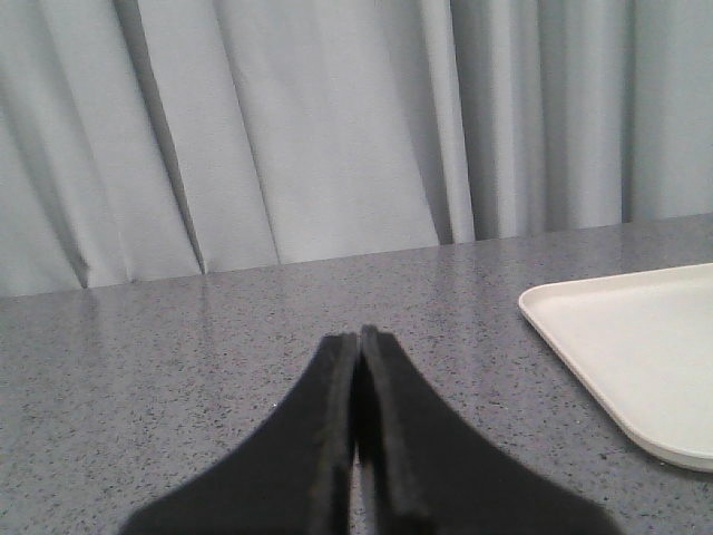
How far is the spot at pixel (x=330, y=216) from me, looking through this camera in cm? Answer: about 63.8 centimeters
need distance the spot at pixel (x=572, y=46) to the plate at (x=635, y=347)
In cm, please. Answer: about 38.8 centimeters
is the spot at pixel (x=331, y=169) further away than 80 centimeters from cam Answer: no
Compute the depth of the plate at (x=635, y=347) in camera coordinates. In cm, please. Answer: about 35.2 centimeters
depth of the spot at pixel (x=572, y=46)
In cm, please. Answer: about 61.0 centimeters
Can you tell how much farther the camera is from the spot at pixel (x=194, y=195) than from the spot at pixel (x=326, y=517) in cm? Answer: about 55.2 centimeters
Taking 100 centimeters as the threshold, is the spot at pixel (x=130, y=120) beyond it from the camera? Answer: no
